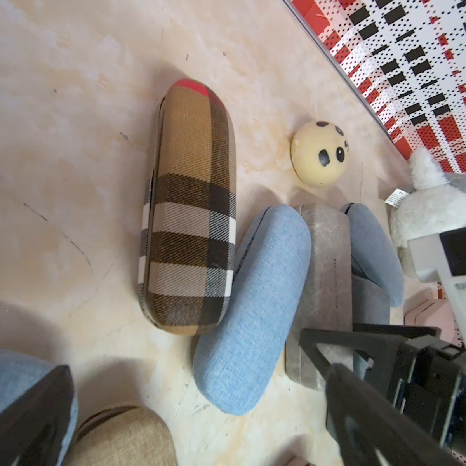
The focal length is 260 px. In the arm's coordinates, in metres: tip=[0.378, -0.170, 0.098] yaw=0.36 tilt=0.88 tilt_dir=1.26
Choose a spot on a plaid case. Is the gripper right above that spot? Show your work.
Plaid case: pixel (193, 210)
Spot straight below the gripper: (116, 338)
Offset right in the picture ≈ 0.028 m
Offset up in the picture ≈ 0.072 m
Picture right, in the arm's axes = (cos(yaw), sin(yaw)) = (cos(0.36), sin(0.36)) = (0.936, 0.352)
Picture up, in the arm's axes = (-sin(yaw), cos(yaw)) = (-0.352, 0.936)
Move = offset right × picture right + offset up × picture up = 0.028 × (0.936, 0.352) + 0.072 × (-0.352, 0.936) = (0.001, 0.077) m
Goal = tip + move = (0.378, -0.170) + (0.001, 0.077) = (0.379, -0.093) m
Distance to move = √(0.001² + 0.077²) = 0.077 m
Lined up (within 0.02 m)? 0.077 ≥ 0.02, so no
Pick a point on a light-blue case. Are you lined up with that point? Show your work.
Light-blue case: pixel (252, 307)
Spot straight below the gripper: (116, 338)
Offset right in the picture ≈ 0.084 m
Offset up in the picture ≈ 0.015 m
Picture right, in the arm's axes = (cos(yaw), sin(yaw)) = (cos(0.36), sin(0.36)) = (0.936, 0.352)
Picture up, in the arm's axes = (-sin(yaw), cos(yaw)) = (-0.352, 0.936)
Move = offset right × picture right + offset up × picture up = 0.084 × (0.936, 0.352) + 0.015 × (-0.352, 0.936) = (0.073, 0.044) m
Goal = tip + move = (0.378, -0.170) + (0.073, 0.044) = (0.451, -0.126) m
Distance to move = √(0.073² + 0.044²) = 0.085 m
Lined up (within 0.02 m)? 0.085 ≥ 0.02, so no
